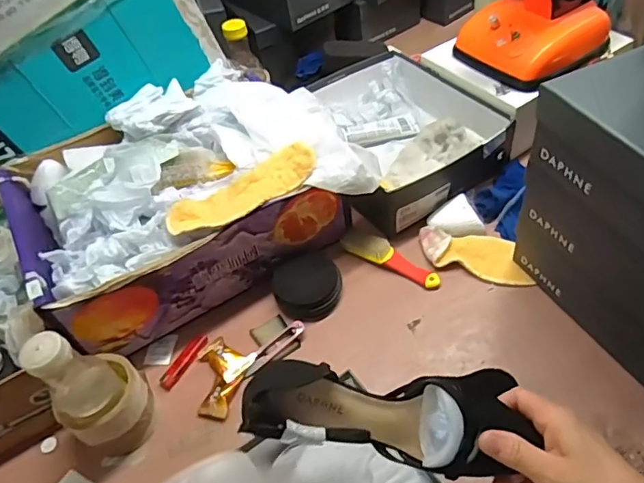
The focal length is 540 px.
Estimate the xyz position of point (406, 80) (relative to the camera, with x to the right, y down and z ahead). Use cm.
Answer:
(15.6, -29.7, 97.0)

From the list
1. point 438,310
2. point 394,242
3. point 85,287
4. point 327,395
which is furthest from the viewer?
point 394,242

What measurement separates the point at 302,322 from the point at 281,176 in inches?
7.56

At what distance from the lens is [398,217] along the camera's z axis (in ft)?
2.562

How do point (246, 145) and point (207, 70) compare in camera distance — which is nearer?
point (246, 145)

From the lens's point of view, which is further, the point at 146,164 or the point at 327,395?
the point at 146,164

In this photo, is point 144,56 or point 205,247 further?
point 144,56

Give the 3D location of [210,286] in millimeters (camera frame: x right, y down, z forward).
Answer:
(-146, 59, 726)

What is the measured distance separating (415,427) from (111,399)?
0.343 m

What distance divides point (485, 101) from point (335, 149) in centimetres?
29.1

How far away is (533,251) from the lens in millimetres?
680

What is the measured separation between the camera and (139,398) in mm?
627

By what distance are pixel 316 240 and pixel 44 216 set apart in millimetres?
403

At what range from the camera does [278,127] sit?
0.733 m

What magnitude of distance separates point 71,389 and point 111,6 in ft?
1.652

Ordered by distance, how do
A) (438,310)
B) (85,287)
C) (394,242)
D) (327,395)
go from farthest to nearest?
(394,242) > (438,310) > (85,287) > (327,395)

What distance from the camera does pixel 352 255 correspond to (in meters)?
0.772

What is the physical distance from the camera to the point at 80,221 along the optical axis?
0.706 m

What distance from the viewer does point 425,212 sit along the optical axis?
790 millimetres

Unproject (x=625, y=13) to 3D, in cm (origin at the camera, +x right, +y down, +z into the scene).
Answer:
(52.6, -39.5, 87.8)

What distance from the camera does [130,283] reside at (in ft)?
2.098

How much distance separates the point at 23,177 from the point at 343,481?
622 mm

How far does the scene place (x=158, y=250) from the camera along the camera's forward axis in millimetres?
663
